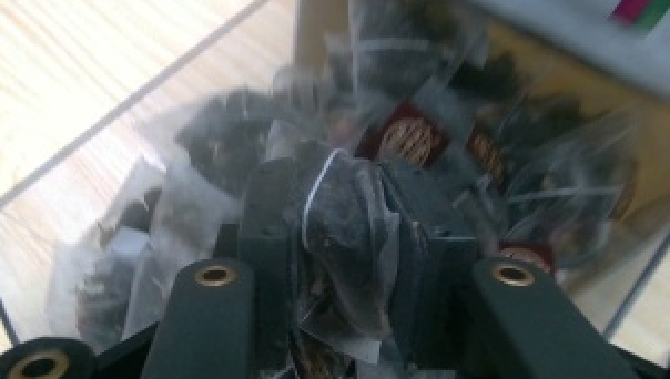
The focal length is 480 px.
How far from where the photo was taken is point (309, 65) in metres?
0.162

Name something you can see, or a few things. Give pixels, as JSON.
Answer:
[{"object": "clear wall", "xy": [98, 131]}, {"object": "dark mesh tea bag", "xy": [349, 231]}]

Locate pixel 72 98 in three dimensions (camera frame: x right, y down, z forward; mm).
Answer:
(-120, -42, 208)

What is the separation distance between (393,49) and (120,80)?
0.466 feet

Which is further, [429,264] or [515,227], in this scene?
[515,227]

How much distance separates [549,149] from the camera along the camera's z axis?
0.144 m

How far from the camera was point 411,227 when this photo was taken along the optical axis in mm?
81

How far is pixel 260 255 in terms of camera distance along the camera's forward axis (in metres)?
0.076

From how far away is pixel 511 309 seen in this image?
6.6 cm

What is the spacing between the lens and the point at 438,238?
7.7 centimetres

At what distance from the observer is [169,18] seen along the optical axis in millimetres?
248

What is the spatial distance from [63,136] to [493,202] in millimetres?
173

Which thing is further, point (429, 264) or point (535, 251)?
point (535, 251)

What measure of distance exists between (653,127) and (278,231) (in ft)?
0.371

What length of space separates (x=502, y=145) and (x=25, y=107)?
0.647ft

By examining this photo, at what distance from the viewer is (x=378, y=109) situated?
5.45 inches

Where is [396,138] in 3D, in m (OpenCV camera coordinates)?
(0.017, -0.014, 0.135)

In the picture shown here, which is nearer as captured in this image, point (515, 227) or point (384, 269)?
point (384, 269)
